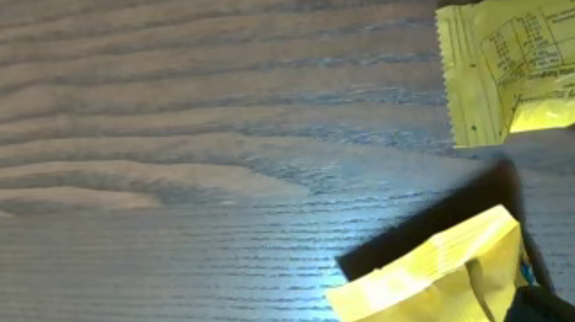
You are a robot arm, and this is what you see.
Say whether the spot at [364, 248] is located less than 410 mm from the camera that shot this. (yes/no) Yes
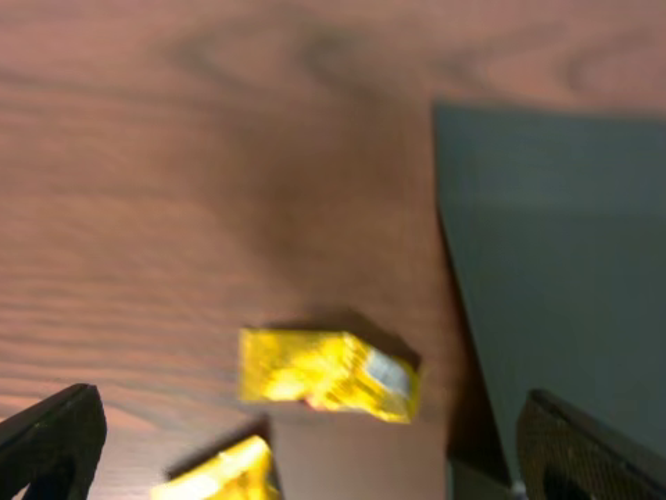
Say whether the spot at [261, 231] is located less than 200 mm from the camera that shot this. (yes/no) No
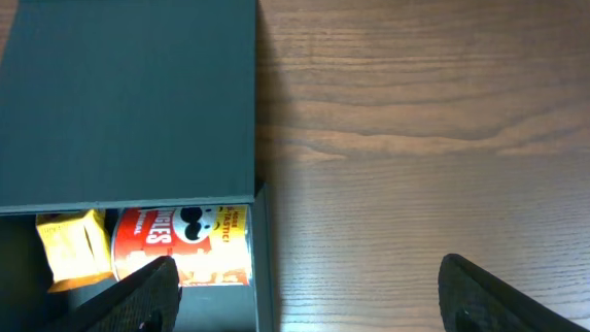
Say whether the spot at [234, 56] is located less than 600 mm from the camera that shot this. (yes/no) Yes
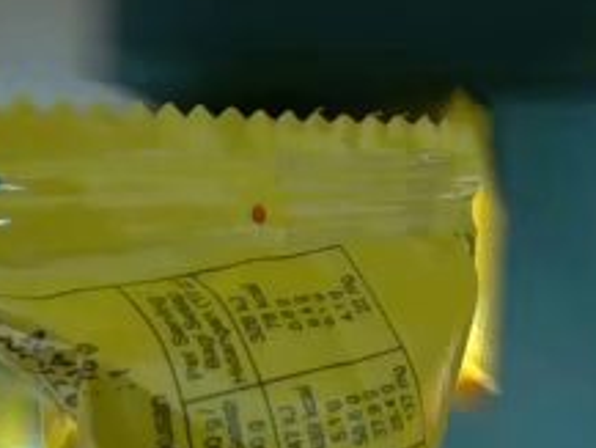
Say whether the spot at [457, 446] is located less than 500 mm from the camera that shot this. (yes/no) Yes
